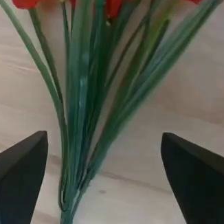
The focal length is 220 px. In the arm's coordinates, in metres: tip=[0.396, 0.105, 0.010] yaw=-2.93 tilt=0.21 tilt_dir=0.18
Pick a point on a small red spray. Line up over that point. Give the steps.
Small red spray: at (84, 80)
Where the gripper would land: (109, 128)
Error right in the picture ≈ -0.013 m
Error up in the picture ≈ 0.027 m
Picture right, in the arm's axes = (cos(yaw), sin(yaw)) = (cos(-2.93), sin(-2.93)) = (-0.978, -0.210)
Picture up, in the arm's axes = (-sin(yaw), cos(yaw)) = (0.210, -0.978)
Move = error right × picture right + error up × picture up = -0.013 × (-0.978, -0.210) + 0.027 × (0.210, -0.978) = (0.018, -0.024) m
New position = tip + move = (0.396, 0.105) + (0.018, -0.024) = (0.414, 0.081) m
Distance to move = √(0.018² + (-0.024)²) = 0.030 m
Lined up already (within 0.02 m)? 0.030 ≥ 0.02, so no
